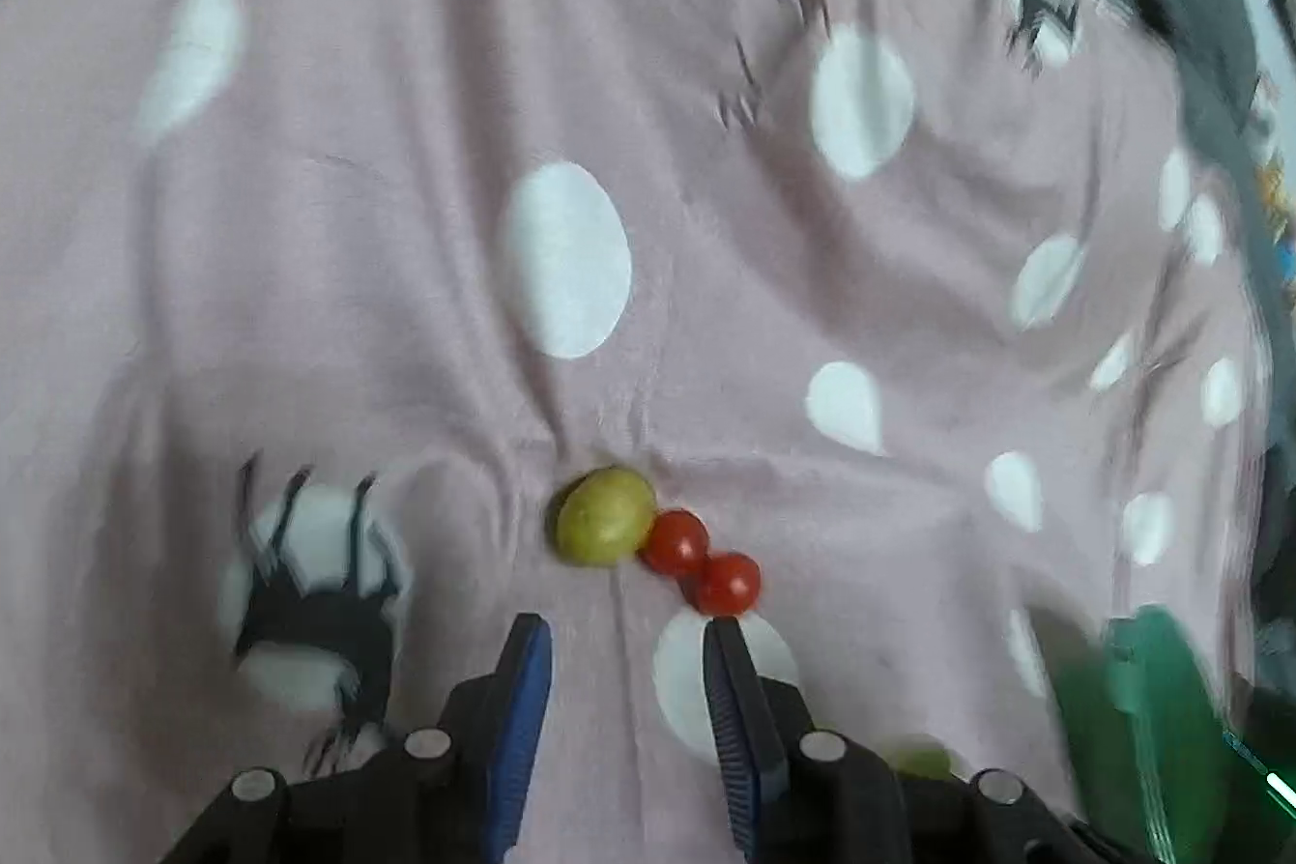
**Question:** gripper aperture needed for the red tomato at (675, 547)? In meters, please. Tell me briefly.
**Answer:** Measured across, the red tomato at (675, 547) comes to 0.025 meters.

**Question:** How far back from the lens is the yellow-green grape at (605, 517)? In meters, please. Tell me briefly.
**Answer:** The z-distance from the camera to the yellow-green grape at (605, 517) is 0.222 meters.

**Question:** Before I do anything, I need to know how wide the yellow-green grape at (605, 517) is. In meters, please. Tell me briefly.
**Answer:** Side to side, the width of the yellow-green grape at (605, 517) is about 0.035 meters.

